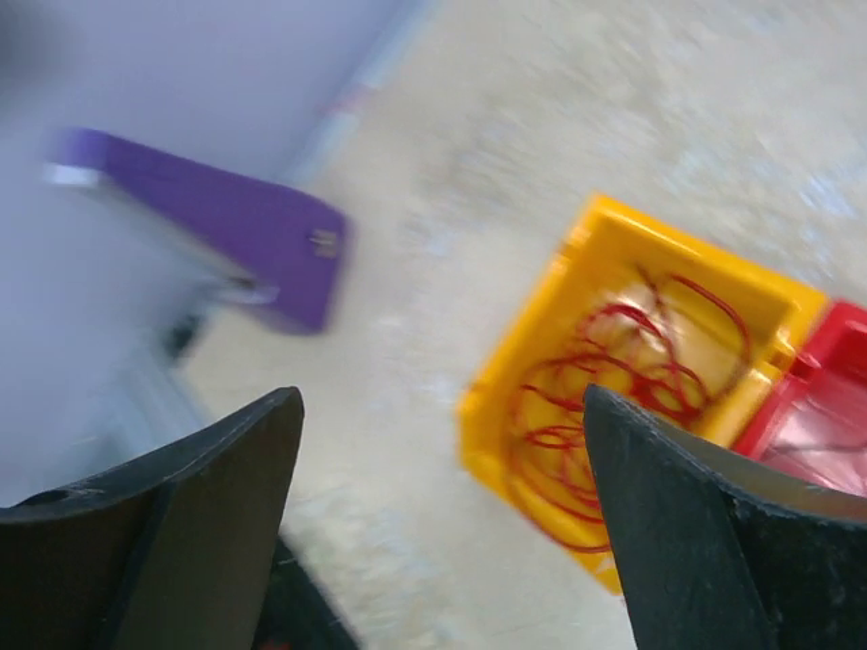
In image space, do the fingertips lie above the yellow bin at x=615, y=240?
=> No.
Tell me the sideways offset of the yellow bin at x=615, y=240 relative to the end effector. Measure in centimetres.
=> 9.4cm right, more or less.
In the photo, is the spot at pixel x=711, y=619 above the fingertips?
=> No.
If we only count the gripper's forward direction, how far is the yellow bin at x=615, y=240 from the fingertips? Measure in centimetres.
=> I'd say 14.1cm.
